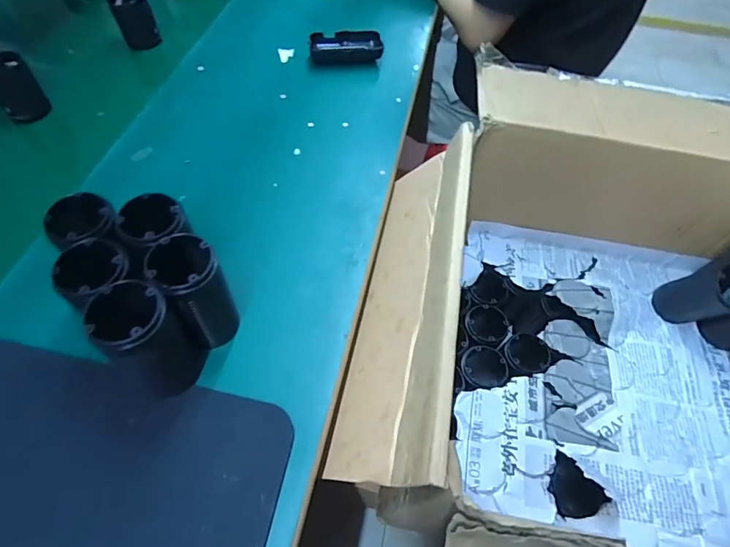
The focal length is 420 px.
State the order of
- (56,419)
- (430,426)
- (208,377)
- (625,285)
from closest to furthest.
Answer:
1. (430,426)
2. (208,377)
3. (56,419)
4. (625,285)

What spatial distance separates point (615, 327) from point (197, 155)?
1.843 feet

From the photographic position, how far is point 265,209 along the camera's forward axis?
1.583 ft

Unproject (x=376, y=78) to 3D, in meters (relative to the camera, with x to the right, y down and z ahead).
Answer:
(0.016, -0.290, 0.643)

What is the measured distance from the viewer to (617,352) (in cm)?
52.9

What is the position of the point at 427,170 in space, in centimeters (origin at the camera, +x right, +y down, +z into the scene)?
(7.1, -11.9, 50.1)

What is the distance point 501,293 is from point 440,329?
261 millimetres

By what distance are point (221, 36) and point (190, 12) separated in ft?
3.417

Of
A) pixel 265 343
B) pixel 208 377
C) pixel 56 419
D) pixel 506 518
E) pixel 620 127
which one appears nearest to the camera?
pixel 506 518

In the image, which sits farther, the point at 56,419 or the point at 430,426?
the point at 56,419

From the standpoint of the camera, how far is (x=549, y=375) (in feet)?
1.654

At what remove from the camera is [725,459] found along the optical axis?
469mm

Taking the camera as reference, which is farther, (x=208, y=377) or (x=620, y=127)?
(x=620, y=127)

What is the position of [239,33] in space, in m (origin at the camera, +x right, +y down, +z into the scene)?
(-0.201, -0.382, 0.677)

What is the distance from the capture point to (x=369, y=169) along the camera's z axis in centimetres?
52.8

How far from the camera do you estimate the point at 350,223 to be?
490 millimetres

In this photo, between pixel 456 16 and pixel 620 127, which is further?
pixel 456 16

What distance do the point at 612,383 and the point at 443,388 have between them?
314mm

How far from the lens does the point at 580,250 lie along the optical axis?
608mm

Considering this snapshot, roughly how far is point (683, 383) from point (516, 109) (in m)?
0.376

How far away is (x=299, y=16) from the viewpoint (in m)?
0.732

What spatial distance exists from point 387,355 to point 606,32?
0.709 metres

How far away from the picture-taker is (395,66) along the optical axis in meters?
0.658
